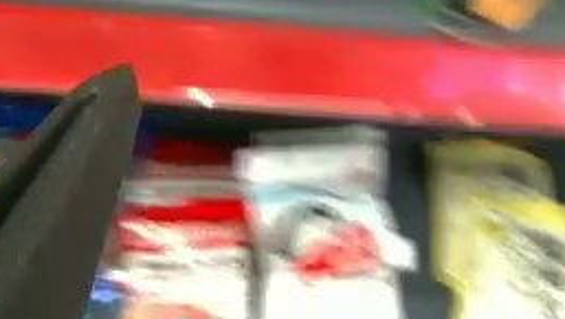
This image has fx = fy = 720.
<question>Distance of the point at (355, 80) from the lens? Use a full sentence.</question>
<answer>Seen from the camera, the point at (355, 80) lies at a depth of 35.1 cm.</answer>
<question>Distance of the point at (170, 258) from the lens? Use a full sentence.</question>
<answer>Seen from the camera, the point at (170, 258) lies at a depth of 71.0 cm.</answer>
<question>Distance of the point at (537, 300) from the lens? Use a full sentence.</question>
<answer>Seen from the camera, the point at (537, 300) lies at a depth of 71.2 cm.</answer>
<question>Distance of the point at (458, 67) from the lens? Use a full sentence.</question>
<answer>Seen from the camera, the point at (458, 67) lies at a depth of 34.7 cm.</answer>
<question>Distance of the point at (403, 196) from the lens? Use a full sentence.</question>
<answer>Seen from the camera, the point at (403, 196) lies at a depth of 81.4 cm.</answer>
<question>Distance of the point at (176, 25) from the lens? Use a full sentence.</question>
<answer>Seen from the camera, the point at (176, 25) lies at a depth of 34.2 cm.</answer>
